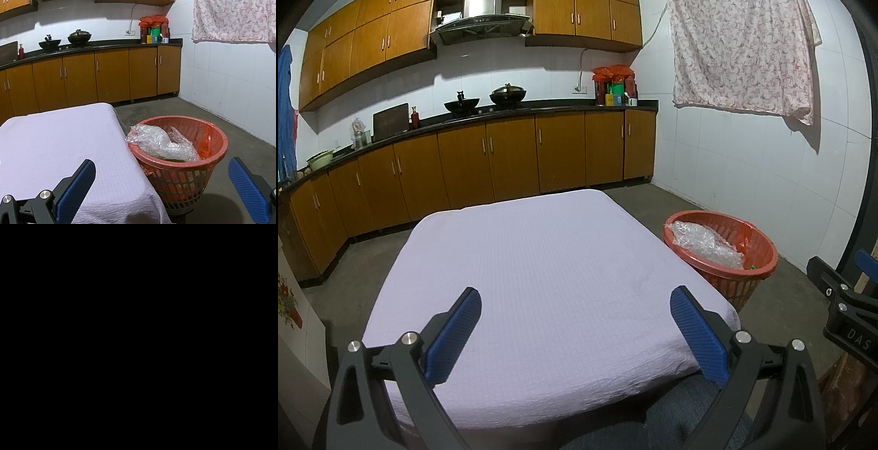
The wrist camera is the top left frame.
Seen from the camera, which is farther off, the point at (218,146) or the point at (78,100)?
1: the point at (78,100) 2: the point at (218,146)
1
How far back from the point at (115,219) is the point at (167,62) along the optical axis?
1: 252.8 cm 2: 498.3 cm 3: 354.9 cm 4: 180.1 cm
4
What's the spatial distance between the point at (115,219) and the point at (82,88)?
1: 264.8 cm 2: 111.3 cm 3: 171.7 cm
3
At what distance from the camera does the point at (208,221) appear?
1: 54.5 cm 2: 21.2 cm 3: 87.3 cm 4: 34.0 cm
1
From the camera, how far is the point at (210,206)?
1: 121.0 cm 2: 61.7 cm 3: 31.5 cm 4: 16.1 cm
2
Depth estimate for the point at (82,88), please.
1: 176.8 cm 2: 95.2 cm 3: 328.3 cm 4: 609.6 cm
1
